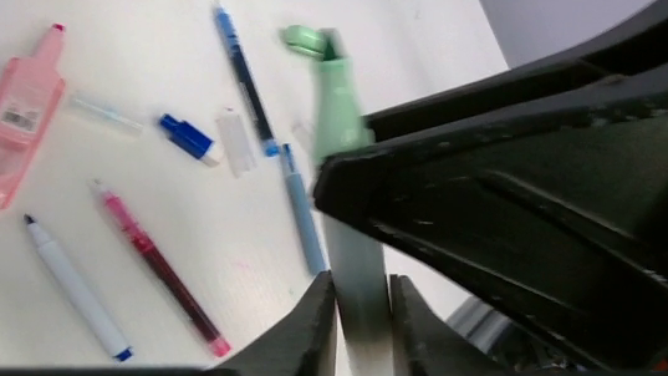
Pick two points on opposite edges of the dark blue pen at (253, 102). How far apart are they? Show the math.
Actual size ≈ 12.4 cm
Edges: (216, 2), (273, 156)
Size in pixels = sqrt((273 - 216)^2 + (156 - 2)^2) = 164 px
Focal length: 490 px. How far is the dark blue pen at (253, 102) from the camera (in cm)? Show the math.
Distance = focal length * actual size / size in pixels = 490 * 12.4 / 164 = 37.0 cm
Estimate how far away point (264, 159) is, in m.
0.352
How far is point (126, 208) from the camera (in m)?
0.275
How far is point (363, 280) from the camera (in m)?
0.122
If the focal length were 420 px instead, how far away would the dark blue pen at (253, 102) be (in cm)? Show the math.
Distance = focal length * actual size / size in pixels = 420 * 12.4 / 164 = 31.8 cm
